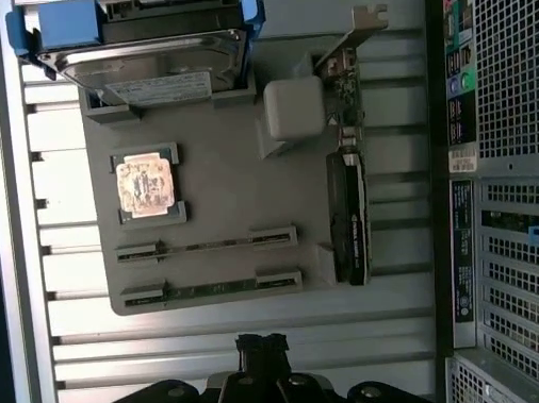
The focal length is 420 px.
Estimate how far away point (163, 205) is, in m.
0.33
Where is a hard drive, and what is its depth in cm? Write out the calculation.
Location: (157, 51)
Edges: (30, 62), (253, 39)
Apparent span = √((253 − 30)² + (62 − 39)²) = 224 px
True span ≈ 11.2 cm
Depth = focal length × true span ÷ apparent span = 420 × 11.2 ÷ 224 = 21.0 cm
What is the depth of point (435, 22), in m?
0.33
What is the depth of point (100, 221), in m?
0.35
